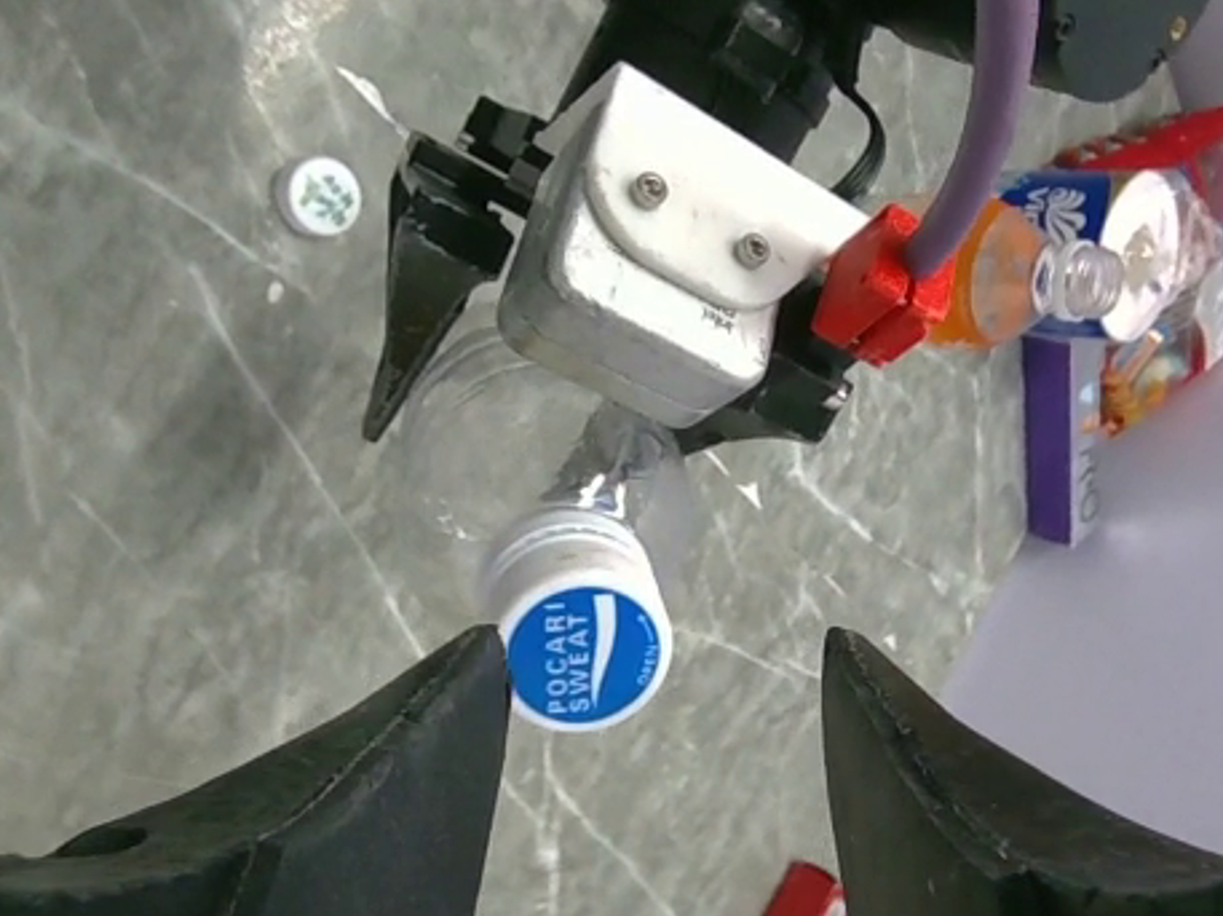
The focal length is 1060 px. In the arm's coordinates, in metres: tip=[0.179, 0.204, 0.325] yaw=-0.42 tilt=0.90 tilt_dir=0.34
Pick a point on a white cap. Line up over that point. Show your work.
White cap: at (574, 598)
Going straight down, the gripper lands at: (581, 616)
Gap right in the picture ≈ -0.001 m
Gap up in the picture ≈ 0.003 m
Picture right, in the arm's axes = (cos(yaw), sin(yaw)) = (cos(-0.42), sin(-0.42)) = (0.913, -0.408)
Picture up, in the arm's axes = (-sin(yaw), cos(yaw)) = (0.408, 0.913)
Move = gap right × picture right + gap up × picture up = -0.001 × (0.913, -0.408) + 0.003 × (0.408, 0.913) = (0.000, 0.003) m
Goal = tip + move = (0.179, 0.204) + (0.000, 0.003) = (0.179, 0.207) m
Length of the move = √(0.000² + 0.003²) = 0.003 m
Lined up before the move (within 0.02 m)? 0.003 < 0.02, so yes
